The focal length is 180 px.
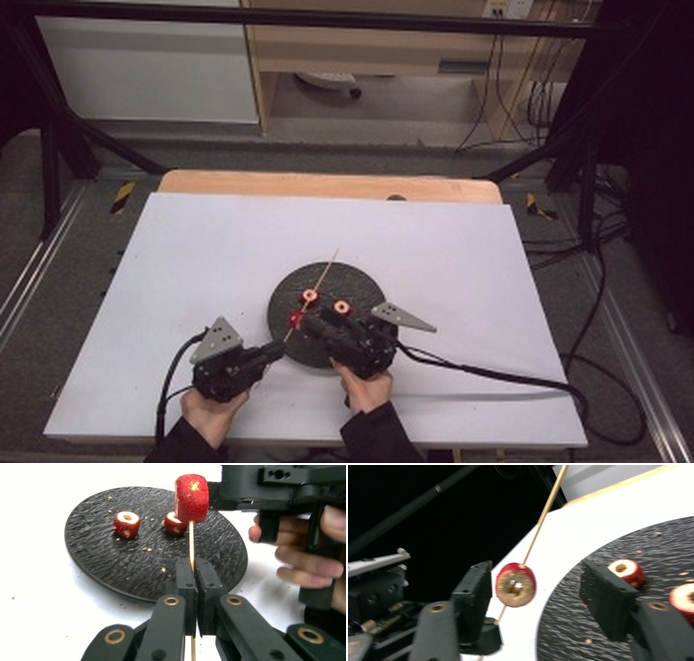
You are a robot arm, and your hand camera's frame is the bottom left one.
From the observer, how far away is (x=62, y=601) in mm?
147

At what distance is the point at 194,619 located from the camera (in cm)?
8.0

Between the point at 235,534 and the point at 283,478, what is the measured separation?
0.141 m

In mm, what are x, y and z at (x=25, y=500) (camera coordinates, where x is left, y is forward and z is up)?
(190, 226, 81)

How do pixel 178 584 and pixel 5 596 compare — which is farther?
pixel 5 596

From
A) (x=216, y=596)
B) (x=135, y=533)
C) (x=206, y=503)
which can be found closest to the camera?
(x=216, y=596)

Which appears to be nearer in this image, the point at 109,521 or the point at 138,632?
the point at 138,632

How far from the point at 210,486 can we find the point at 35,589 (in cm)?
17.3

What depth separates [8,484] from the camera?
24.1 cm

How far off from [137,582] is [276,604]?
156 millimetres

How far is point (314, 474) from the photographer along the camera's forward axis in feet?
0.316

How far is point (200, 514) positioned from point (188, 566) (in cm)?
3.0

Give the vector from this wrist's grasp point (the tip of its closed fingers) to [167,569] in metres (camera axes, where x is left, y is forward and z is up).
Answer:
(0.016, 0.069, 0.001)

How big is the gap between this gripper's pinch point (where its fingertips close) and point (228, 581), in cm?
7.8

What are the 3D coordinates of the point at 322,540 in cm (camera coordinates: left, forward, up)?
(-11.6, 13.7, 1.8)

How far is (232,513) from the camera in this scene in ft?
1.091

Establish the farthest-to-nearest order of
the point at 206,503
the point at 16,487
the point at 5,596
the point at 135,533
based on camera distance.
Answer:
the point at 16,487 > the point at 135,533 > the point at 5,596 > the point at 206,503

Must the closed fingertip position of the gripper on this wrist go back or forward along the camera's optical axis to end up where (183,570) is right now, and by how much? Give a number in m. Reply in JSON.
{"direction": "back", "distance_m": 0.019}

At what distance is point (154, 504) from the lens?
0.261 meters

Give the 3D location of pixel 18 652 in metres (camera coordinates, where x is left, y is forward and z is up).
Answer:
(0.103, 0.117, -0.059)

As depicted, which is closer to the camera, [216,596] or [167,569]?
[216,596]

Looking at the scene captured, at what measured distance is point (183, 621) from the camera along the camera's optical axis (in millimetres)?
61

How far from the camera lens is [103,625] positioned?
0.462 ft

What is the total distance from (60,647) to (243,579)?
0.192m

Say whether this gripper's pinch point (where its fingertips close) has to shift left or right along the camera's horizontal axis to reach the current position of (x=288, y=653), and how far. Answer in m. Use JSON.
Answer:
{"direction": "right", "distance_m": 0.020}

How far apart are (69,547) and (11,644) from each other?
0.265 feet

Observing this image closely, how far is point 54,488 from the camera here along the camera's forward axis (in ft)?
0.845
